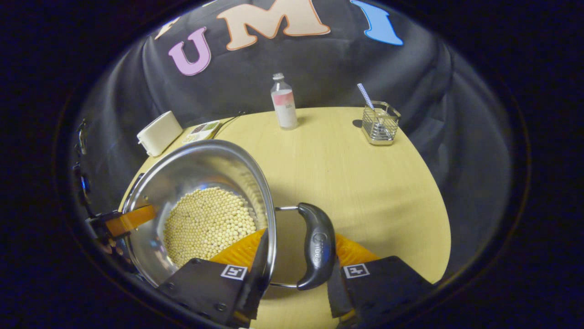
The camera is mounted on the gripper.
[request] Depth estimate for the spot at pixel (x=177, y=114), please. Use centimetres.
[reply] Its depth is about 57.1 cm.
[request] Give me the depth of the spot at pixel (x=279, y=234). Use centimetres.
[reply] 22.0 cm.
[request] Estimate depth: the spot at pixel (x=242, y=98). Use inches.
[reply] 20.8 in from the camera.
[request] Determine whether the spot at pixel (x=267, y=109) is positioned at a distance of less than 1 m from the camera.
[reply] Yes.
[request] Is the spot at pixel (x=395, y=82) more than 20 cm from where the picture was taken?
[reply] Yes.
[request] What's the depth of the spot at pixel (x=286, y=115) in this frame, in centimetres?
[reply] Somewhere near 39.9 cm.
